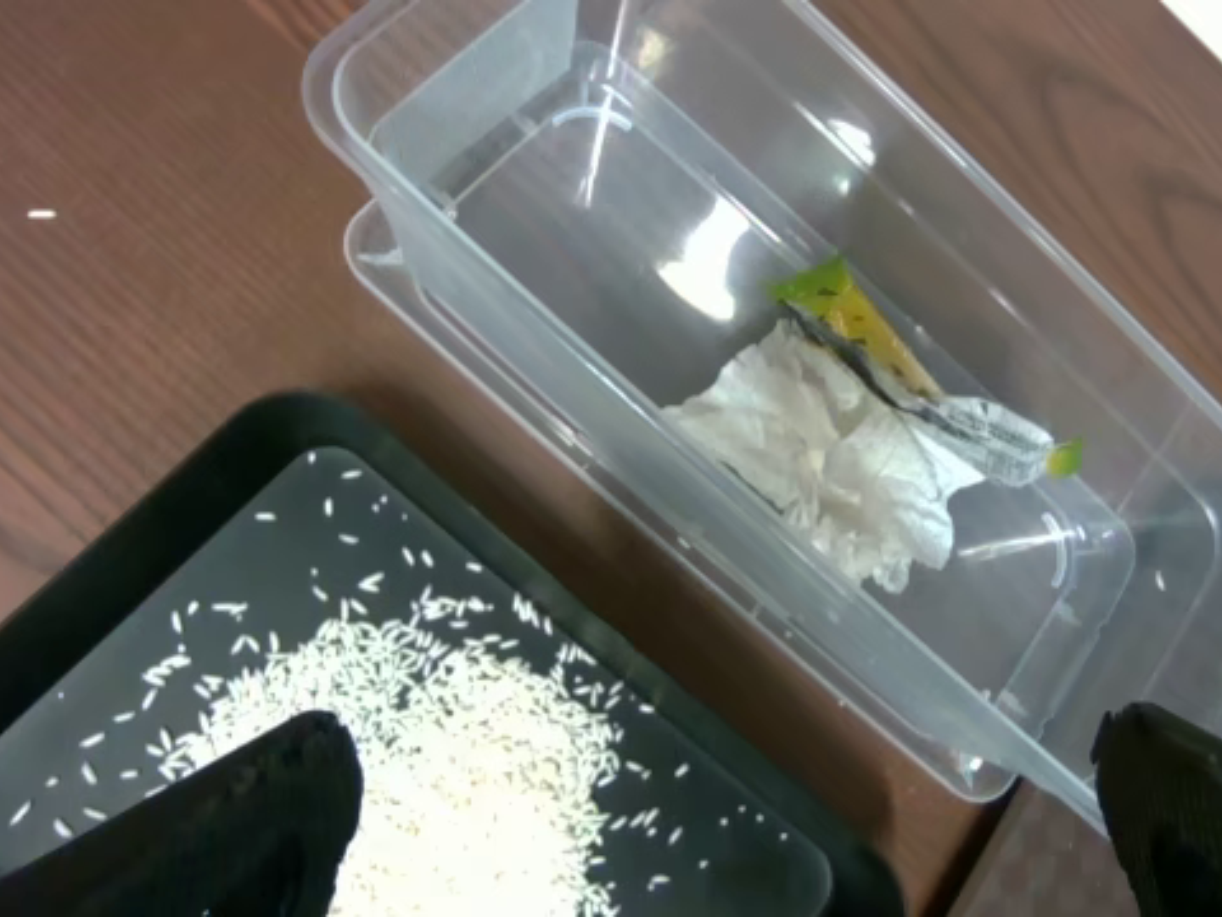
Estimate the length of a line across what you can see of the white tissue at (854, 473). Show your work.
True span ≈ 10.5 cm
Edge pixels: (726, 366), (948, 553)
Span in pixels = √((948 - 726)² + (553 - 366)²) = 290 px
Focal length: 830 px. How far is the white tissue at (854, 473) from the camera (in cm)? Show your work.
Distance from the camera = focal length × true span / span in pixels = 830 × 10.5 / 290 = 30.1 cm
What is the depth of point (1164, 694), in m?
0.274
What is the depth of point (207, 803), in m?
0.070
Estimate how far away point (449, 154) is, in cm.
29.8
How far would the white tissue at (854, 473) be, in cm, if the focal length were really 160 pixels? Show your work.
Distance from the camera = focal length × true span / span in pixels = 160 × 10.5 / 290 = 5.8 cm
